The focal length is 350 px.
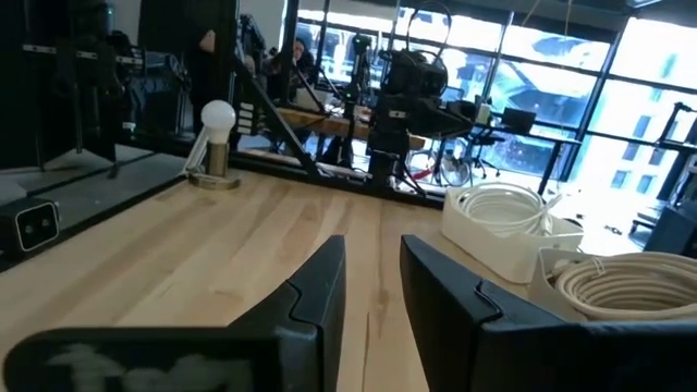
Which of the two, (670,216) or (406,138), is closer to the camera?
(406,138)

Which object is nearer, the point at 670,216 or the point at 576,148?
the point at 670,216

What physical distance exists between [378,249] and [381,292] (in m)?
0.114

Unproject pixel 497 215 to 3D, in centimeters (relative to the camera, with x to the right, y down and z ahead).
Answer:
(27.4, 3.9, 64.7)

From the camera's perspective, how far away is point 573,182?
3623 millimetres

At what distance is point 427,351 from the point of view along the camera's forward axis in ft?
0.296

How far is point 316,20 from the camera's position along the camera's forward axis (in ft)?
10.182

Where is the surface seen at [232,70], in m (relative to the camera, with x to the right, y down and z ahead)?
(-0.233, -0.251, 0.722)

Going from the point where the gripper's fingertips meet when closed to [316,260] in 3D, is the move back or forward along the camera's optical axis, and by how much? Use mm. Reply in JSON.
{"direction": "back", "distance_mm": 22}

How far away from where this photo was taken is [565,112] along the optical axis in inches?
138.36

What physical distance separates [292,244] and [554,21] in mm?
3907

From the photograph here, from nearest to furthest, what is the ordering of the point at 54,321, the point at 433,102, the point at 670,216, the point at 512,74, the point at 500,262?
1. the point at 54,321
2. the point at 500,262
3. the point at 433,102
4. the point at 670,216
5. the point at 512,74

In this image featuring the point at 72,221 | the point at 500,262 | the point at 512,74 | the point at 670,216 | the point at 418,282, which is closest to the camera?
the point at 418,282

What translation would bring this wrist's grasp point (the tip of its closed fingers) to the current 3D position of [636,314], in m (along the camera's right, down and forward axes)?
(0.256, 0.093, 0.214)

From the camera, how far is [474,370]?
2.58 inches

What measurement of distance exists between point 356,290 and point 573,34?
3.981 meters

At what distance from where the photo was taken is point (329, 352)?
0.223 feet

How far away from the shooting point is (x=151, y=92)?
79.9cm

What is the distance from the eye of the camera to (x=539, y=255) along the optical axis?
42.3 cm

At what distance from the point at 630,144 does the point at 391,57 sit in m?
3.925

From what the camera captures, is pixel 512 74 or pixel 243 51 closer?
pixel 243 51

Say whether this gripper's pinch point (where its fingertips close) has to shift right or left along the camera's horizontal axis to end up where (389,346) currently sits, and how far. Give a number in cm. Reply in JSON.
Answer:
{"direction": "right", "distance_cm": 3.0}

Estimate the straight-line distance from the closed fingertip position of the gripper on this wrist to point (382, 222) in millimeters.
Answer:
543

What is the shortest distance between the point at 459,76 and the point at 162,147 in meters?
3.325

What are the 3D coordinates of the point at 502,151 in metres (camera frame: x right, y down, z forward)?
(1.578, -0.422, 3.597)

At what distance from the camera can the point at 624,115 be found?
11.289 feet

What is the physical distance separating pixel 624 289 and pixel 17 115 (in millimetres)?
947
